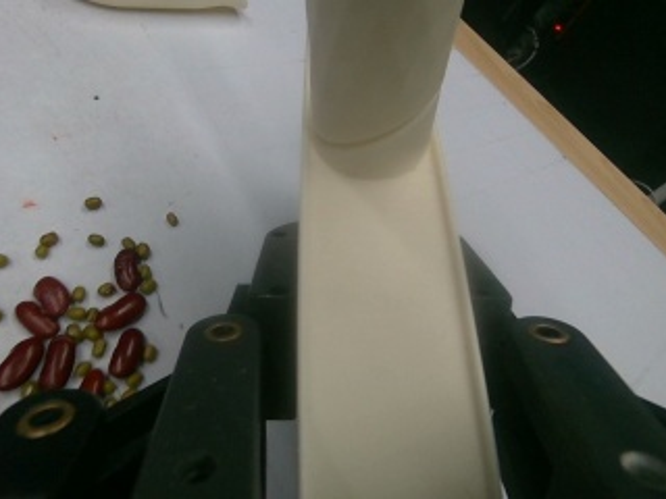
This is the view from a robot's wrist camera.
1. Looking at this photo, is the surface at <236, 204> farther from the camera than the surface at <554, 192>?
Nope.
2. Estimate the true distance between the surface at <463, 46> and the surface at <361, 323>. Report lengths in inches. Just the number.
15.5
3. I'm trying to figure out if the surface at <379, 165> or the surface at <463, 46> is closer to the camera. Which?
surface at <379, 165>
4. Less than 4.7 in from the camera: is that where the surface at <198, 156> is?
Nope.
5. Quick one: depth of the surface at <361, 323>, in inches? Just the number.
3.1
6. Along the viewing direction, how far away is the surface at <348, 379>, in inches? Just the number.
2.8
